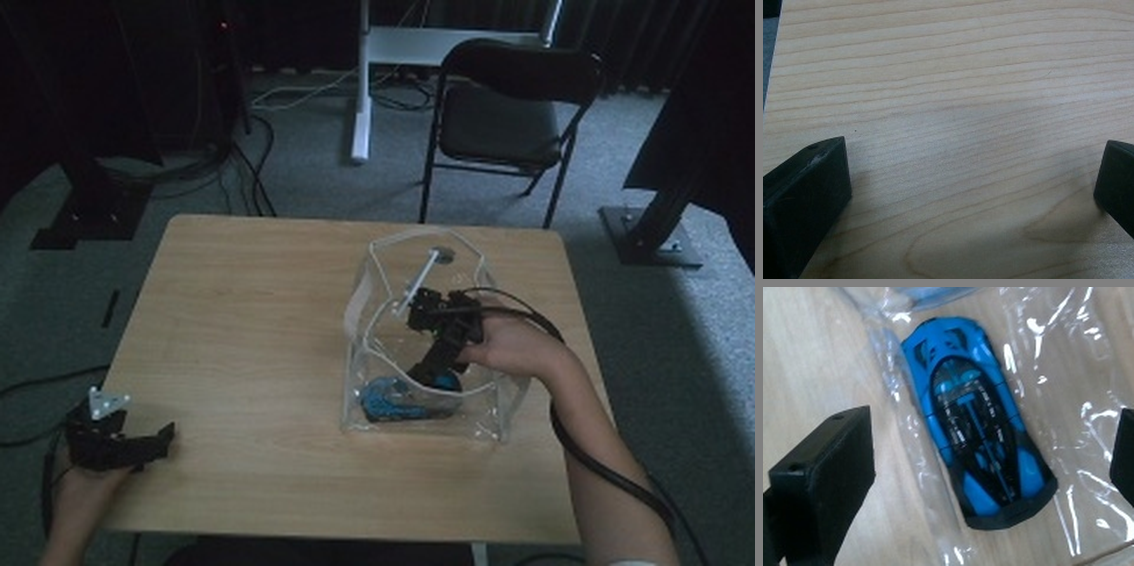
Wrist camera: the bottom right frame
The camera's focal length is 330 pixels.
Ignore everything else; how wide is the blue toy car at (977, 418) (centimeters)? Around 6.2 centimeters across.
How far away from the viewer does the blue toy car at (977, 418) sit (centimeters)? About 22.4 centimeters from the camera.
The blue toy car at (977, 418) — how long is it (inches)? 6.0 inches end to end.
